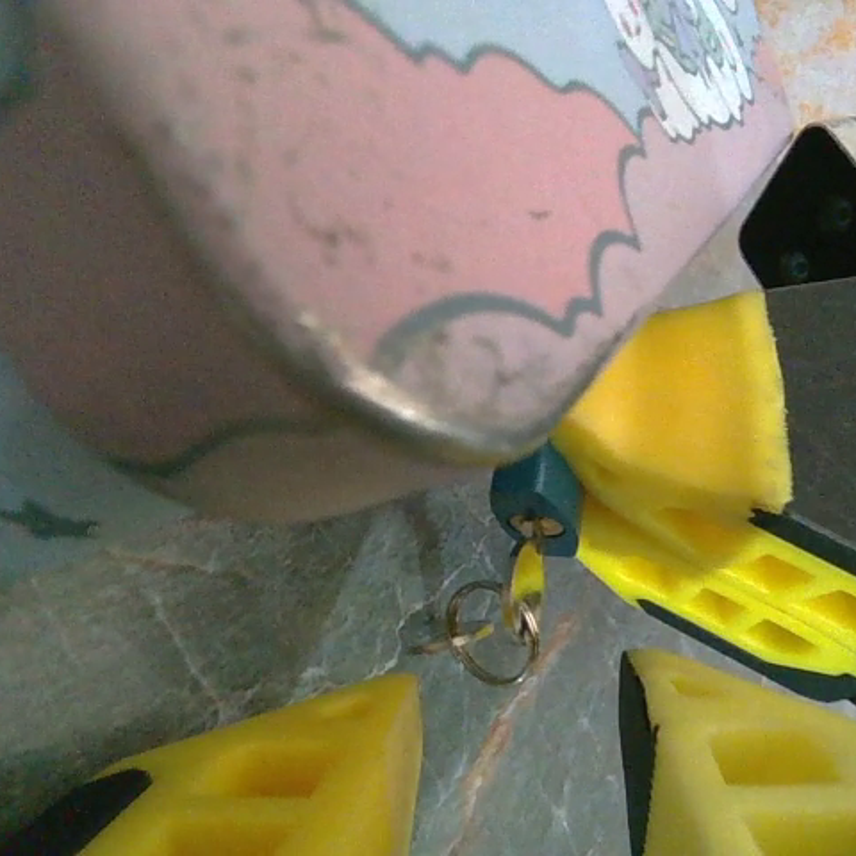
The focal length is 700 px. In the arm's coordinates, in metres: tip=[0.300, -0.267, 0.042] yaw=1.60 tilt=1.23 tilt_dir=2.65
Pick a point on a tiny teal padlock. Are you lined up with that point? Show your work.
Tiny teal padlock: pixel (535, 500)
Going straight down, the gripper lands at: (359, 708)
Gap right in the image ≈ -0.005 m, ignoring height (the point only appears right of the landing spot because of the viewpoint)
Gap up in the image ≈ 0.023 m
Image right, in the arm's axes = (cos(yaw), sin(yaw)) = (cos(1.60), sin(1.60)) = (-0.029, 1.000)
Image up, in the arm's axes = (-sin(yaw), cos(yaw)) = (-1.000, -0.029)
Move = gap right · image right + gap up · image up = -0.005 · (-0.029, 1.000) + 0.023 · (-1.000, -0.029) = (-0.023, -0.006) m
Target = tip + move = (0.300, -0.267) + (-0.023, -0.006) = (0.277, -0.273) m
Distance to move = √((-0.023)² + (-0.006)²) = 0.024 m
Lined up (within 0.02 m)? 0.024 ≥ 0.02, so no
